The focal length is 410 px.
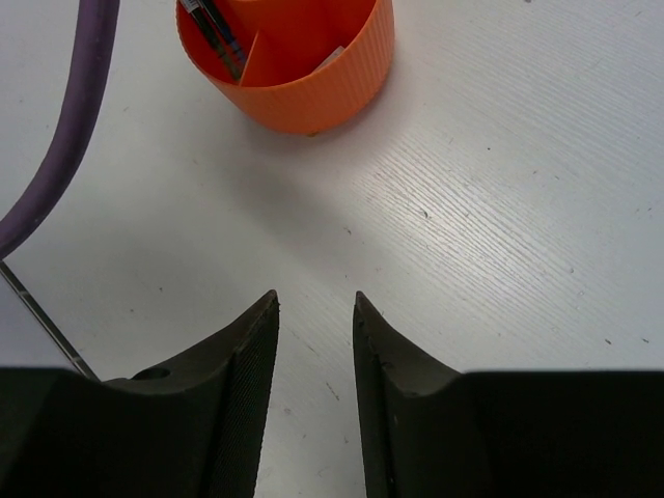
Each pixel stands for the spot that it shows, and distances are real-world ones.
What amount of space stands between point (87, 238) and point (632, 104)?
47.2 centimetres

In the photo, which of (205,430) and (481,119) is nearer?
(205,430)

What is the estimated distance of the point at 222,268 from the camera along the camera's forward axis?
350 millimetres

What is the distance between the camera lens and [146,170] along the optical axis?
0.385m

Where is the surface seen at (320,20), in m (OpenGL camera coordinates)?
(-0.008, 0.156, -0.267)

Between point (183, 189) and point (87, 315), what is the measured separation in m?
0.150

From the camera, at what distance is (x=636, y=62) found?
0.290 meters

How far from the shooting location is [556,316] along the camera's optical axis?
279 mm

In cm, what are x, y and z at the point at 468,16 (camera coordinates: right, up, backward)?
(11.0, 19.4, -32.6)

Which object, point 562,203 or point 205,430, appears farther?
point 562,203

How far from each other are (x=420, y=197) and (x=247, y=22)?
0.174 m

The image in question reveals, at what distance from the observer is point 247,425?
94 millimetres

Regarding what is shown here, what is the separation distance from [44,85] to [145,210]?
206mm

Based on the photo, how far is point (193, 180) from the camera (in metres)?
0.370

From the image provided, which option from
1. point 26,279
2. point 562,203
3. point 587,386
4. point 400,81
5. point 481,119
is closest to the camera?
point 587,386

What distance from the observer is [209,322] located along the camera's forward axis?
34.5 cm

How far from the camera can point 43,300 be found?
39.4 centimetres
